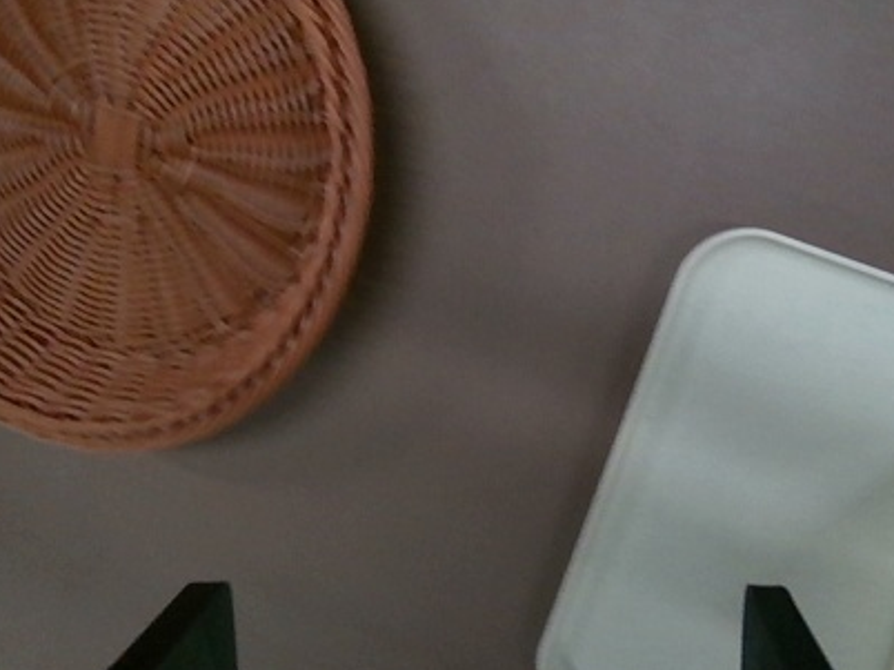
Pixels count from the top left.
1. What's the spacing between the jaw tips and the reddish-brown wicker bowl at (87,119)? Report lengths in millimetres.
About 381 mm.
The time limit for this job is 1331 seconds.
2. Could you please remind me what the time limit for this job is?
1331 seconds
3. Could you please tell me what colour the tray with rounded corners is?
The tray is a pale, slightly greenish white.
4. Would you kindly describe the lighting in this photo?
The lighting is rather dim, with soft shadows around the objects.
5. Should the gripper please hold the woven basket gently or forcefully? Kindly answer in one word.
Gently
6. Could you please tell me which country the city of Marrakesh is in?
Marrakesh is in Morocco.
